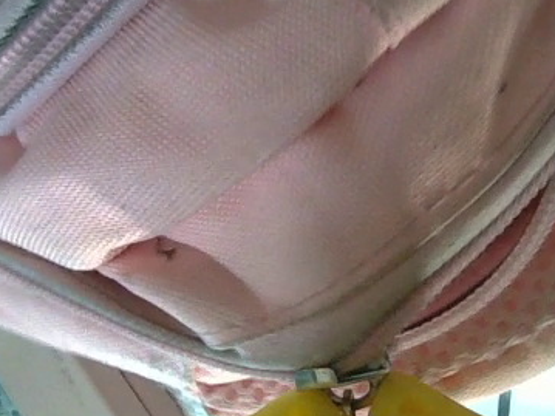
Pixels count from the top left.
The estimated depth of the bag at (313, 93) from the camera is 8 cm.
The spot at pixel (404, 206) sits 9 cm from the camera.
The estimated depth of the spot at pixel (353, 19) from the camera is 8 cm.
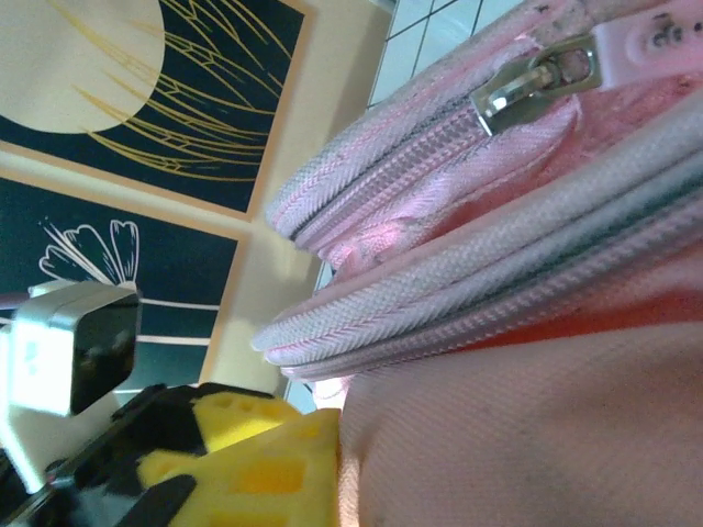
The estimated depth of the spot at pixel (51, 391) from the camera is 16 cm.
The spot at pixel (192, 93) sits 60 cm from the camera.
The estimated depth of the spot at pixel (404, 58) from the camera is 56 cm.
